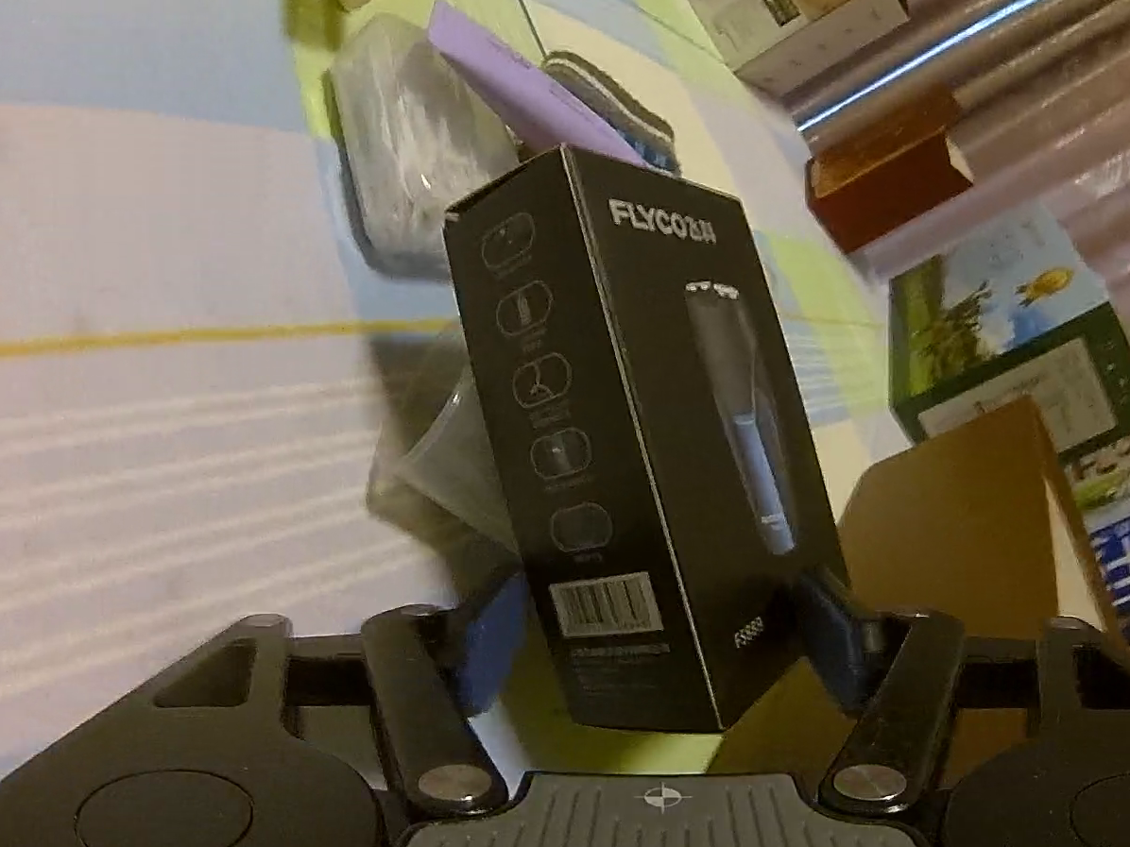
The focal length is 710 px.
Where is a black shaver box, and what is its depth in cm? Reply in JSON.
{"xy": [641, 418], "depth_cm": 13.2}
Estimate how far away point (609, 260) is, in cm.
12.8
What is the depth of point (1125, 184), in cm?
116.9
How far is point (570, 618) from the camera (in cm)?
13.9
